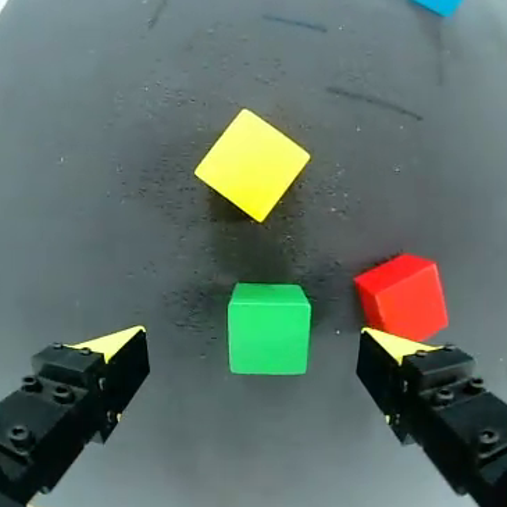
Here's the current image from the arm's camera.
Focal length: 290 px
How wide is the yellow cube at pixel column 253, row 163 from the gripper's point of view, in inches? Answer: Probably around 1.2 inches.
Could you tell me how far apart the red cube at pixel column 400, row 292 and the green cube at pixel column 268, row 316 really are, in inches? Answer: Just about 2.0 inches.
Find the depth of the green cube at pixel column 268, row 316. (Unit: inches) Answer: That's 4.0 inches.
